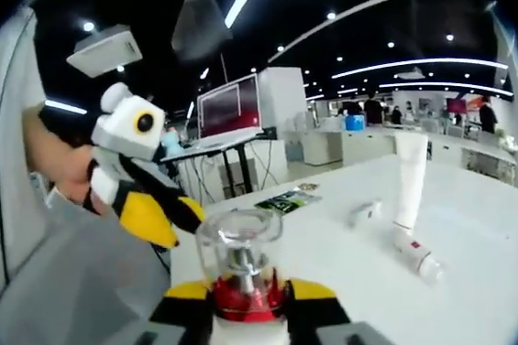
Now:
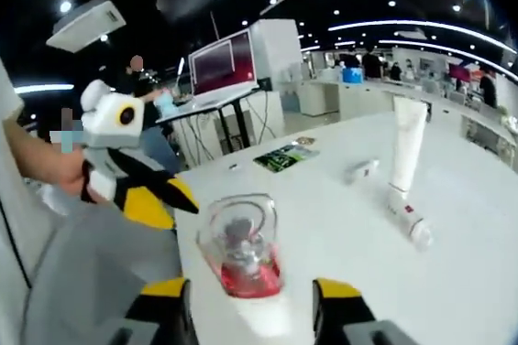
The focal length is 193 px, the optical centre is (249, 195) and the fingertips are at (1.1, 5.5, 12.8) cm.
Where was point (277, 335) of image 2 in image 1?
out of view
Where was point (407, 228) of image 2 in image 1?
[415, 264]
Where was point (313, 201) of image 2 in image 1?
[314, 245]
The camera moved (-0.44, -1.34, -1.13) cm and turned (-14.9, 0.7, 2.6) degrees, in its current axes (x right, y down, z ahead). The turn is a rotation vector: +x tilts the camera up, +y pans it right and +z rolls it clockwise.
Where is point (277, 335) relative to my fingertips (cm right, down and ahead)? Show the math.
In image 1: out of view, so can't triangulate
Depth ≈ 17.0 cm
Right of the camera ≈ 3.1 cm
Down from the camera ≈ 15.5 cm
Offset = (right, down, depth) - fingertips = (3.1, 15.5, 17.0) - (1.1, 5.5, 12.8) = (2.0, 10.0, 4.2) cm
Is that point where the fingertips would close? no
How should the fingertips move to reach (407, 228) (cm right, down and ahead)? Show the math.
In image 1: (415, 264)
Lens distortion: too large to triangulate
Depth ≈ 22.1 cm
Right of the camera ≈ 24.7 cm
Down from the camera ≈ 5.1 cm
Offset = (right, down, depth) - fingertips = (24.7, 5.1, 22.1) - (1.1, 5.5, 12.8) = (23.6, -0.4, 9.3) cm
Is that point where the fingertips would close? no
